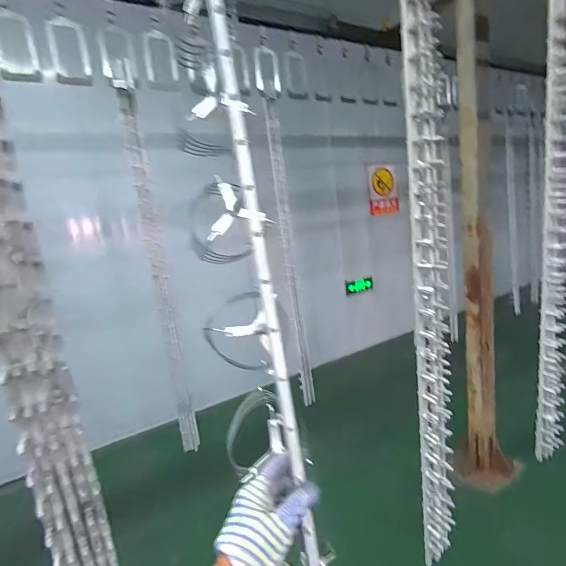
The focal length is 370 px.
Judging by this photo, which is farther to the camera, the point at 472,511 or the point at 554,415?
the point at 472,511

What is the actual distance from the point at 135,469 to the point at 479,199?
6.805ft

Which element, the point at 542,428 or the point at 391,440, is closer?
the point at 542,428

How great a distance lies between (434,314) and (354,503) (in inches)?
80.49

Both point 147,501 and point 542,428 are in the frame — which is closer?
point 542,428

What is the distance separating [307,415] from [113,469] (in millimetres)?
1220

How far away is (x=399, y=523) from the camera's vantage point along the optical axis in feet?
7.47

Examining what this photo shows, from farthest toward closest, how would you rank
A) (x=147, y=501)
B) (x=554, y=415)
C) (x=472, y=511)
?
(x=472, y=511)
(x=147, y=501)
(x=554, y=415)

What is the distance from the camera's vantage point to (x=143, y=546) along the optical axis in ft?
6.12

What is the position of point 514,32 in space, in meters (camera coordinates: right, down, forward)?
(1.399, -1.499, 2.056)

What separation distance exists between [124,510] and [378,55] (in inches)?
100.23

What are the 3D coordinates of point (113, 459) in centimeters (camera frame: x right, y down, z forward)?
(-74.2, 79.6, 177.6)

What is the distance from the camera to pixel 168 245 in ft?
5.51

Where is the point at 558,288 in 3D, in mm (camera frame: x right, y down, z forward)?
(901, 20, 1113)

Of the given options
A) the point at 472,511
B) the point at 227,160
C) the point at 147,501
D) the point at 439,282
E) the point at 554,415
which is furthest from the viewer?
the point at 472,511

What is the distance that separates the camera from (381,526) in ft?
7.60

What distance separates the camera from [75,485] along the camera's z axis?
22.04 inches

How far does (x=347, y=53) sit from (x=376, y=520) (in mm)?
2729

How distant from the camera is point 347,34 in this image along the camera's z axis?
68.77 inches

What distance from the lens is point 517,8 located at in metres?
1.97

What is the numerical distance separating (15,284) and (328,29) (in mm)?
1801

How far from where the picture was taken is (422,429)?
0.91m

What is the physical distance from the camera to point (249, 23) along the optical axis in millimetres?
1592
